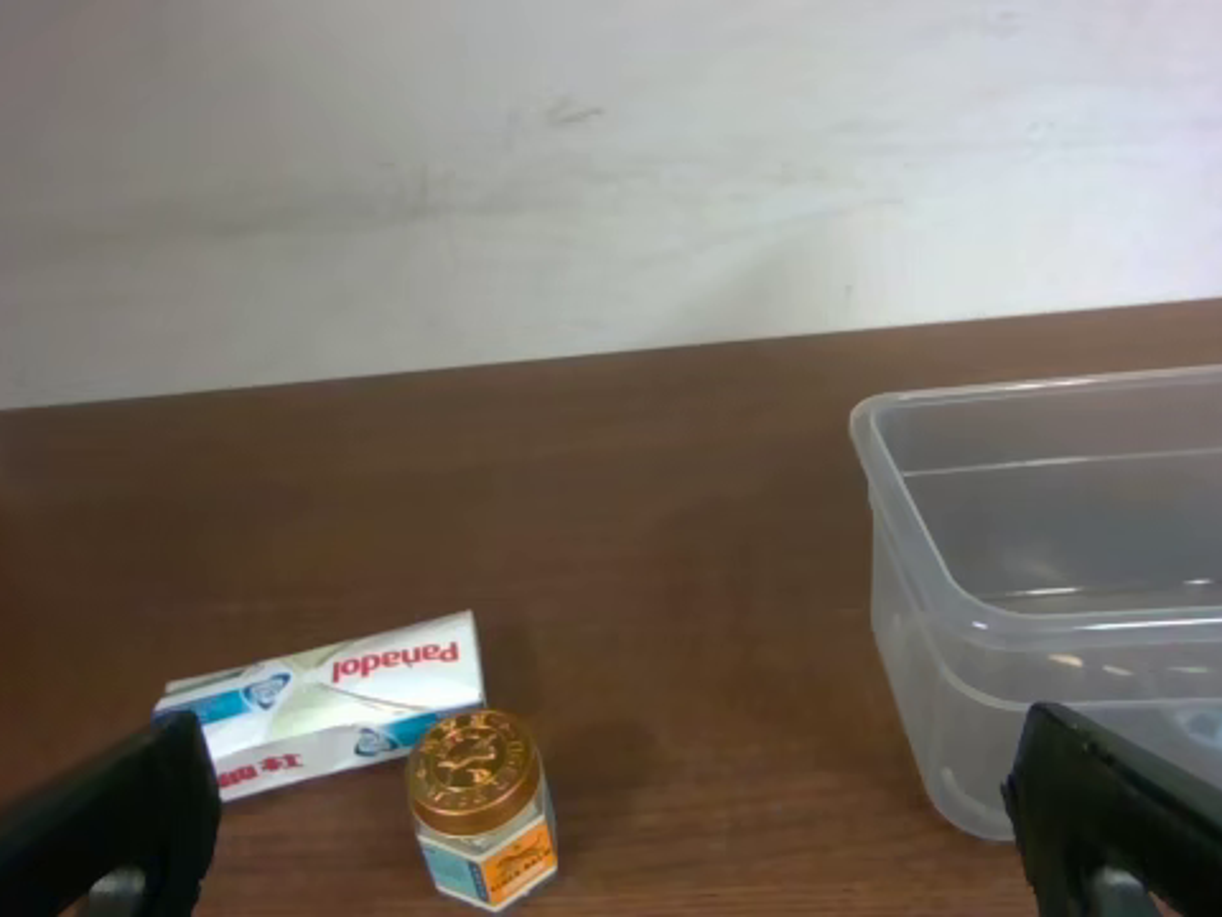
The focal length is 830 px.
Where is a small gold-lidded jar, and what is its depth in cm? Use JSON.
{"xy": [479, 793], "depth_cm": 23.5}
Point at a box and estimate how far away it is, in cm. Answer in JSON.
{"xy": [322, 711], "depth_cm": 29.7}
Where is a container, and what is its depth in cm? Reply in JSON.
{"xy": [1154, 531], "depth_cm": 32.4}
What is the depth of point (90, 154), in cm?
56.5
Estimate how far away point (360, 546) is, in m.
0.439
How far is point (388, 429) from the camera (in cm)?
55.8
